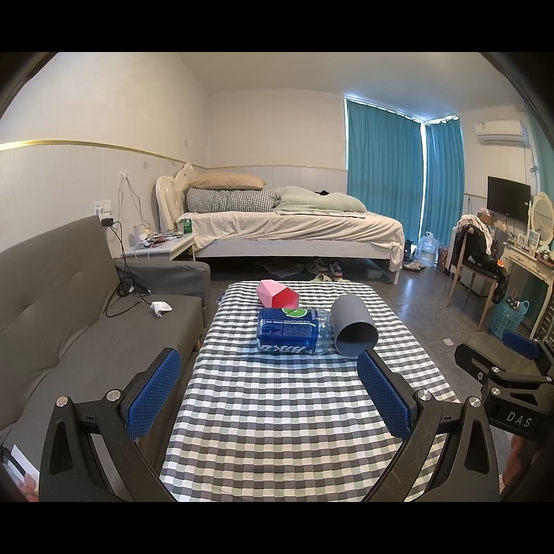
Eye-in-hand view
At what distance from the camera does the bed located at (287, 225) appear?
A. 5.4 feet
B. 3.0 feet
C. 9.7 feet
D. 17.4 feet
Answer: A
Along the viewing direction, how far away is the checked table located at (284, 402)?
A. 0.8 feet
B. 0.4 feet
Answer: A
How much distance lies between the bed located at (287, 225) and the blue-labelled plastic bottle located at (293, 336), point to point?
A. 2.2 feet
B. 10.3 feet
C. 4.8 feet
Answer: C
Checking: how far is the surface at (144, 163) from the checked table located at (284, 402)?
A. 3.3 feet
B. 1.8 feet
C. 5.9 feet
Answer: C
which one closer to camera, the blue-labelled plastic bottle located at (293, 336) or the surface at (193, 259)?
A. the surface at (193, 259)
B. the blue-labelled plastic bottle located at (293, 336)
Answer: B
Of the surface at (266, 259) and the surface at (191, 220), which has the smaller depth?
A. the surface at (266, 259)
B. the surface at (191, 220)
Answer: B
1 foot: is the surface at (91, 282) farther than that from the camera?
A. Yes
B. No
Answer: A
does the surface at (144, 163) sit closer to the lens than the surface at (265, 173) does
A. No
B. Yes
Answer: B
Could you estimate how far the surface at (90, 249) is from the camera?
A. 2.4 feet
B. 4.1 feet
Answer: A
